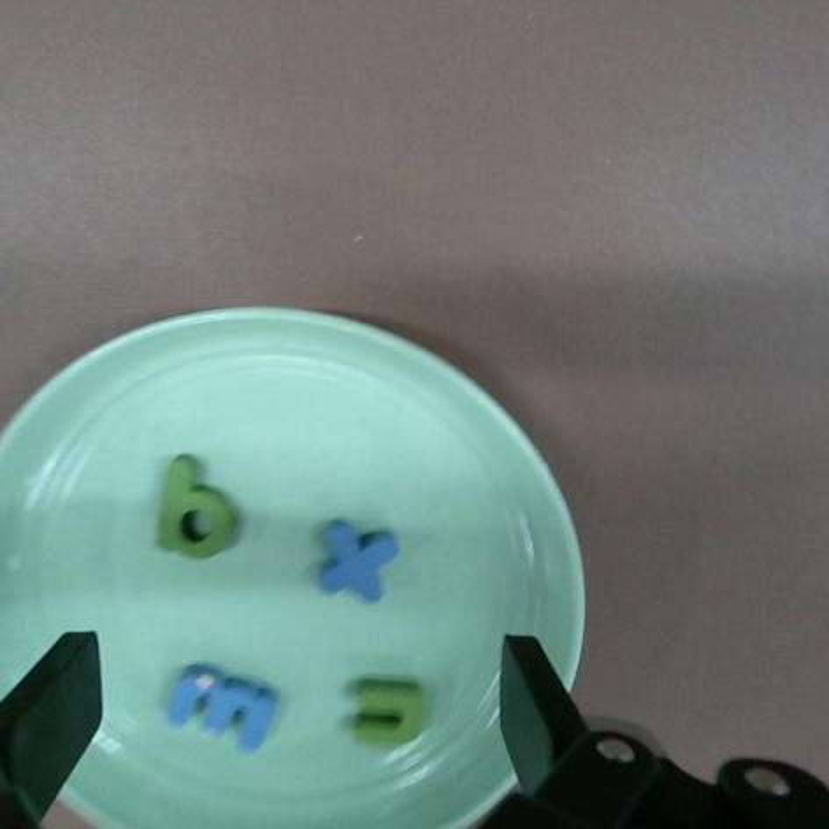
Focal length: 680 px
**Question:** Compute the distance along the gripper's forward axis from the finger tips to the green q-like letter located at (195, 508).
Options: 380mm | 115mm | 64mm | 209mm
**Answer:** 64mm

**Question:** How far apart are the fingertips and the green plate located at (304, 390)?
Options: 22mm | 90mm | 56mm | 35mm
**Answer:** 90mm

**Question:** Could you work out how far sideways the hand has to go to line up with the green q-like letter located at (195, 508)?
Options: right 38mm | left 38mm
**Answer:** left 38mm

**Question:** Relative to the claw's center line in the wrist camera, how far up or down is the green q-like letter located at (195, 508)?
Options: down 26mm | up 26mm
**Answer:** up 26mm

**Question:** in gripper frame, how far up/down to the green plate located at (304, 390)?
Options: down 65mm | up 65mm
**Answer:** up 65mm

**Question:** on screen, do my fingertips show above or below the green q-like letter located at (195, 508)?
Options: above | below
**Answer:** below

